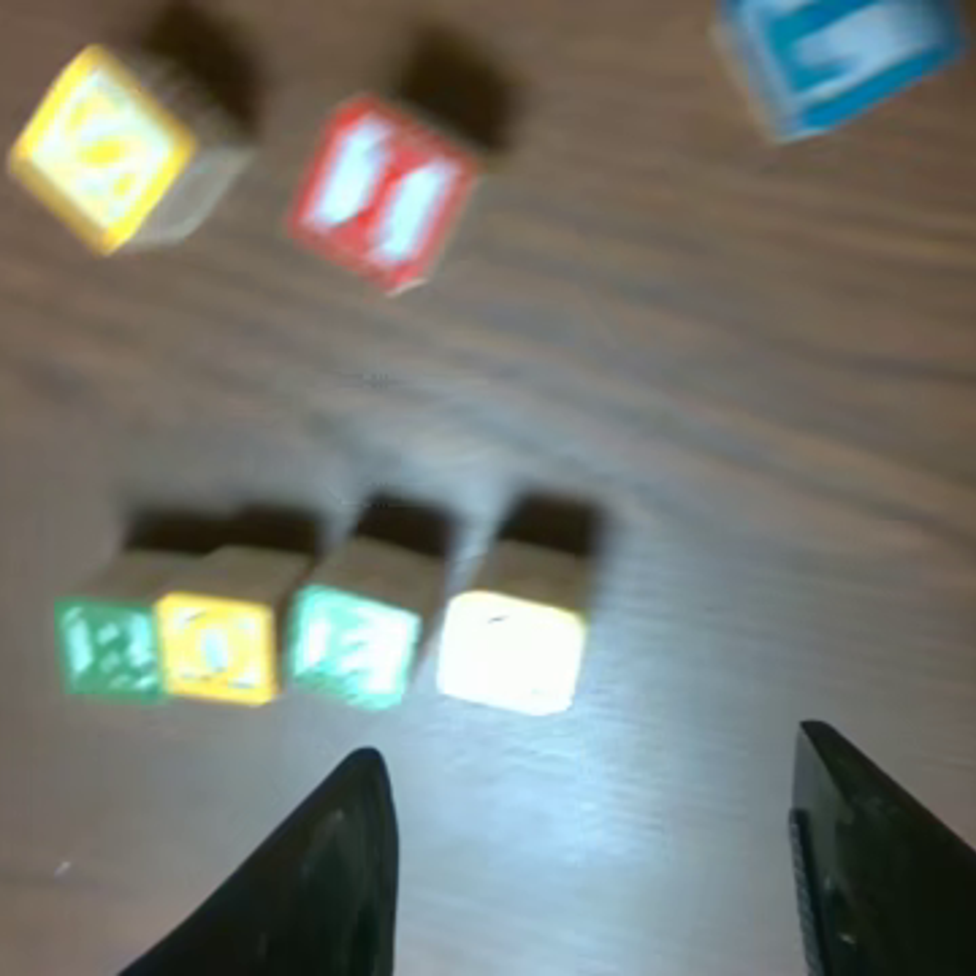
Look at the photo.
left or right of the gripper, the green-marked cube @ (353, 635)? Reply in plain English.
To center on the green-marked cube @ (353, 635), the arm must translate left.

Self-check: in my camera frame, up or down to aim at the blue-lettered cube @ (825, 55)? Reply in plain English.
Per the wrist feed, pointing the jaws at the blue-lettered cube @ (825, 55) needs a move up.

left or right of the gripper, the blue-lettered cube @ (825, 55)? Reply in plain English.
The blue-lettered cube @ (825, 55) is positioned to the gripper's right.

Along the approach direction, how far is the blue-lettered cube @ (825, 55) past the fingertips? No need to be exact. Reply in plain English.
Along the gripper's pointing direction, the blue-lettered cube @ (825, 55) lies ahead of the fingertips by 11 centimetres.

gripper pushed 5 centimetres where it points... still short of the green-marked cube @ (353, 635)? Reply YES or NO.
YES

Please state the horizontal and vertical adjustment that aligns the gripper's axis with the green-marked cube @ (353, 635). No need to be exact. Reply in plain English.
To center the green-marked cube @ (353, 635) on the tool axis, the gripper moves 5 centimetres to the left and 6 centimetres down.

